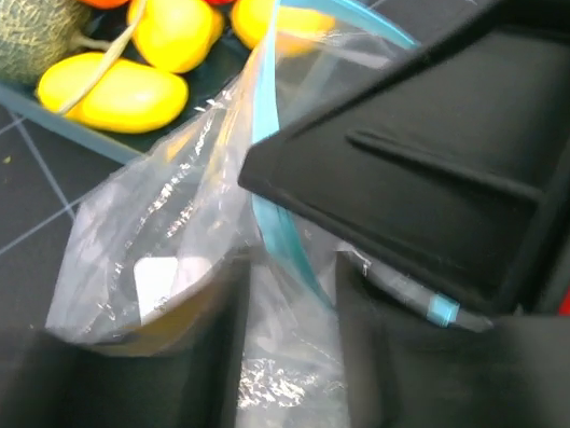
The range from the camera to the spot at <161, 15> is 33 cm.
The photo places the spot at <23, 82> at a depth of 36 cm.
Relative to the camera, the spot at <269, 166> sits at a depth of 12 cm.
